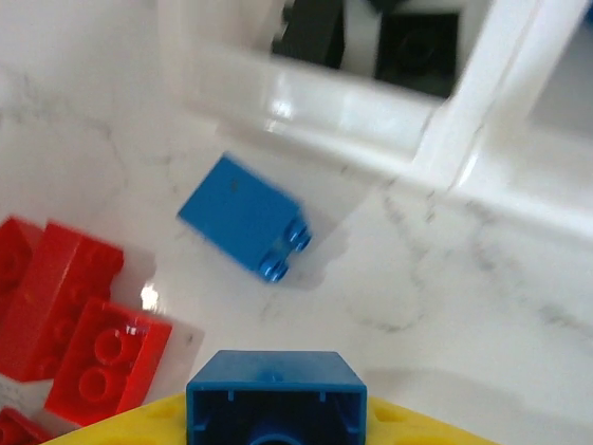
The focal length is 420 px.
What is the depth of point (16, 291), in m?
0.167
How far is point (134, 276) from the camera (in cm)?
19.3
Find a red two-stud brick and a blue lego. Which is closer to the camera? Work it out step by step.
Red two-stud brick: pixel (73, 269), depth ≈ 16.7 cm
Blue lego: pixel (277, 418), depth ≈ 7.3 cm
Compare the depths: 7.3 < 16.7
Answer: blue lego
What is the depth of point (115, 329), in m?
0.168
